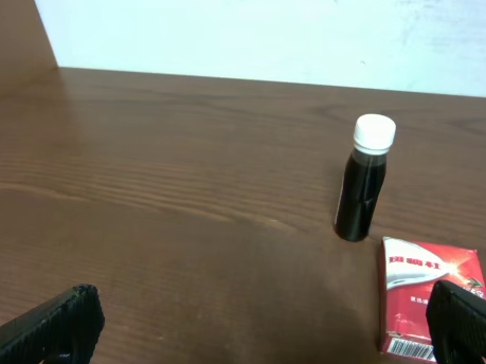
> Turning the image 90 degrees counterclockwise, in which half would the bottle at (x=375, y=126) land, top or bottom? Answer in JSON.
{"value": "top"}
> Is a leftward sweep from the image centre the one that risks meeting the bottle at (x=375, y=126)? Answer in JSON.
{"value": "no"}
